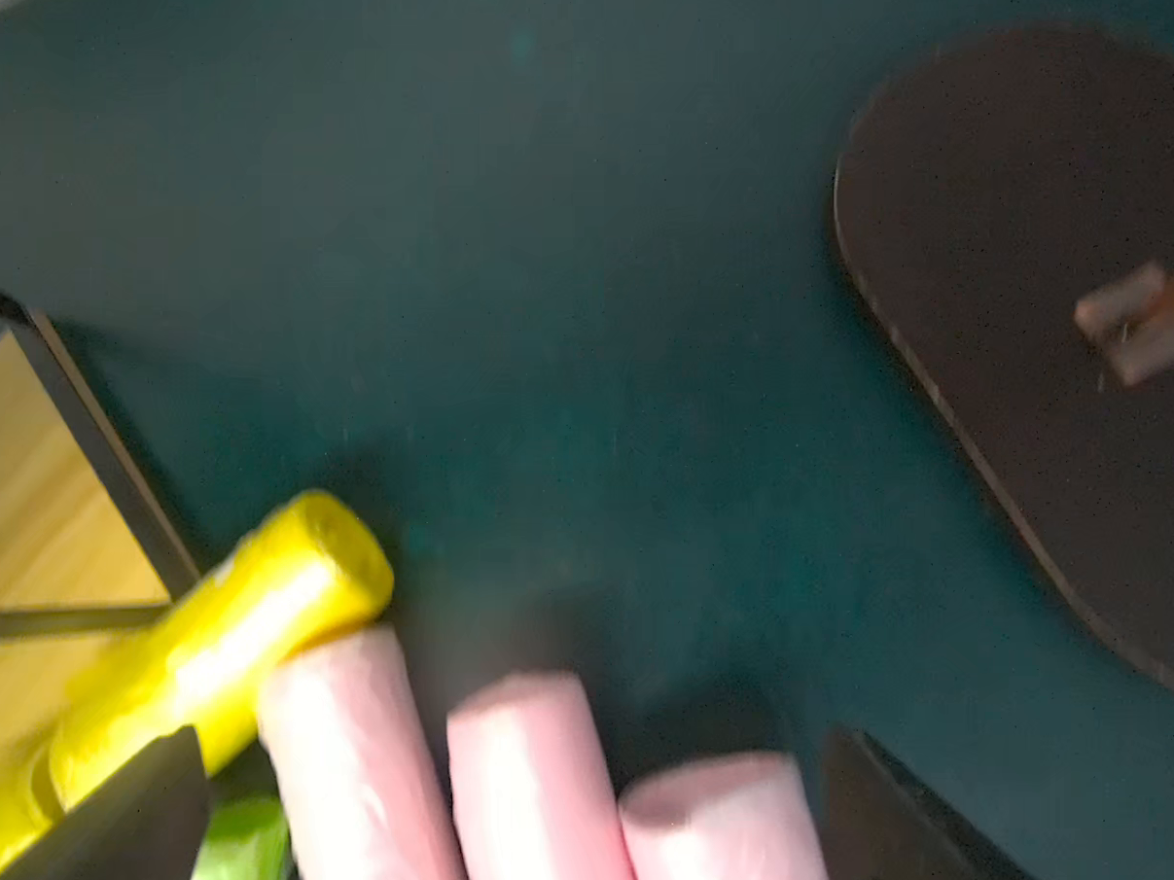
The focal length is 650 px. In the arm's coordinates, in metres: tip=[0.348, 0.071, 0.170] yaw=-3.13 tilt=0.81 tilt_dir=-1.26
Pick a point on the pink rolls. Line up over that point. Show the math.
Pink rolls: pixel (355, 792)
Going straight down, the gripper lands at: (624, 685)
Offset right in the picture ≈ -0.090 m
Offset up in the picture ≈ -0.033 m
Picture right, in the arm's axes = (cos(yaw), sin(yaw)) = (cos(-3.13), sin(-3.13)) = (-1.000, -0.012)
Picture up, in the arm's axes = (-sin(yaw), cos(yaw)) = (0.012, -1.000)
Move = offset right × picture right + offset up × picture up = -0.090 × (-1.000, -0.012) + (-0.033) × (0.012, -1.000) = (0.090, 0.034) m
New position = tip + move = (0.348, 0.071) + (0.090, 0.034) = (0.438, 0.105) m
Distance to move = √(0.090² + 0.034²) = 0.096 m
Lined up to begin with (within 0.02 m)? 0.096 ≥ 0.02, so no
